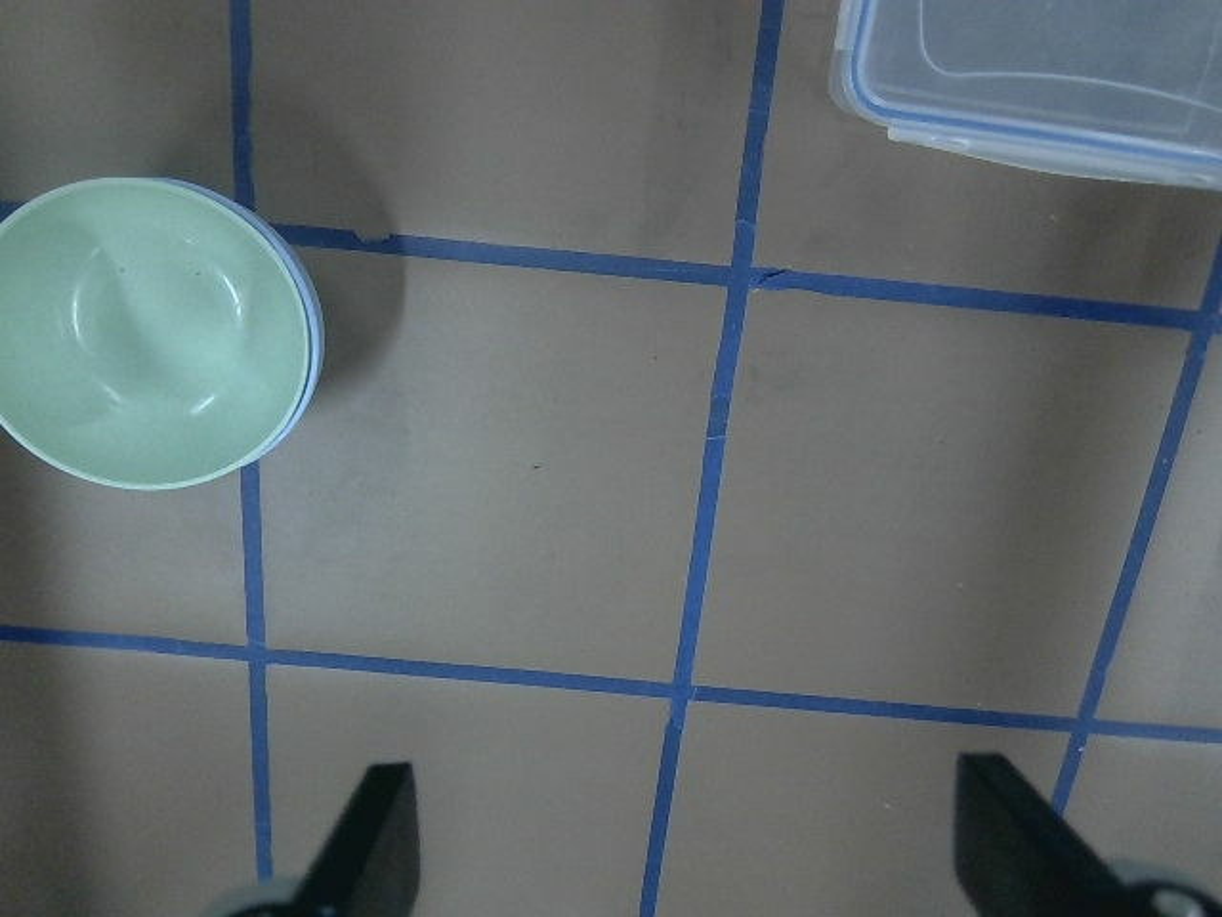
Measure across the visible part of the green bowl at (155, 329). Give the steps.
Actual span ≈ 13.5 cm
Edge pixels: (155, 180), (155, 488)
Apparent span = 488 − 180 = 308 px
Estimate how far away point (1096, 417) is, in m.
0.461
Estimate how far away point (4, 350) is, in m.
0.379
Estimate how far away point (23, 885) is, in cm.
57.0
